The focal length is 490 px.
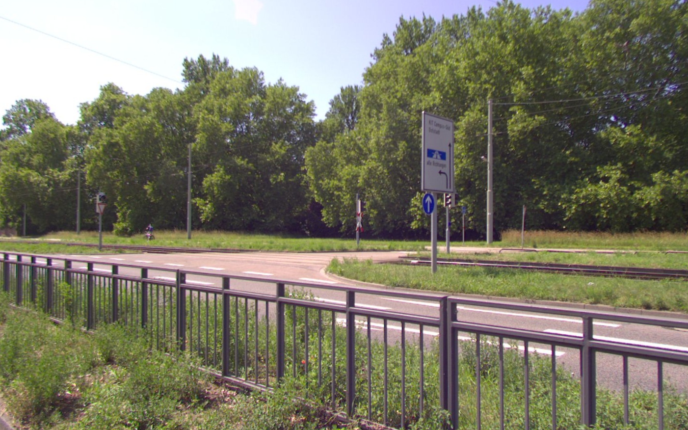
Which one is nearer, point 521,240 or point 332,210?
point 521,240

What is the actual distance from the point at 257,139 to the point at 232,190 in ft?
49.7

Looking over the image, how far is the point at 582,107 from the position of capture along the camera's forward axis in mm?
42204

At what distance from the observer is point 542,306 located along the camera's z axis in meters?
10.3

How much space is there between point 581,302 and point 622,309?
0.79 metres

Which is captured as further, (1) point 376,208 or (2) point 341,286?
(1) point 376,208

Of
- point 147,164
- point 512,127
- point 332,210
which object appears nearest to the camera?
point 512,127

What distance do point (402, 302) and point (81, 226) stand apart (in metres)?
82.5

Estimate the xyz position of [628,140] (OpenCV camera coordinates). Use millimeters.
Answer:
(22309, -5722, 38219)

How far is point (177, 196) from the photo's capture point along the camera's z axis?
6531 cm

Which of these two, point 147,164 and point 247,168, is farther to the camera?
point 147,164

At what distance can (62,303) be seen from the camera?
24.1 ft

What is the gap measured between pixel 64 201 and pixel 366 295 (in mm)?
81282

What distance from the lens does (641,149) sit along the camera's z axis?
38805mm

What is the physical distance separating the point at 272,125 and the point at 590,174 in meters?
42.0

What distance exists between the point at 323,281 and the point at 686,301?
9.33 meters

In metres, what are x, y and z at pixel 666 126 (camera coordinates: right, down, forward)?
(26.78, -7.15, 40.36)

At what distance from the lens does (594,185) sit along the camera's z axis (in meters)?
39.5

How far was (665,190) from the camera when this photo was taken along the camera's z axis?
1419 inches

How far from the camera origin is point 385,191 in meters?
54.2

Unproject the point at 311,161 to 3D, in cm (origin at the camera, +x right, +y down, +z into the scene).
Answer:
(-357, -569, 5329)

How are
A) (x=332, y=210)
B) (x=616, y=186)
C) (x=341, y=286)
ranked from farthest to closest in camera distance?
(x=332, y=210)
(x=616, y=186)
(x=341, y=286)

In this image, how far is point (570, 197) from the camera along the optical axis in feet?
123
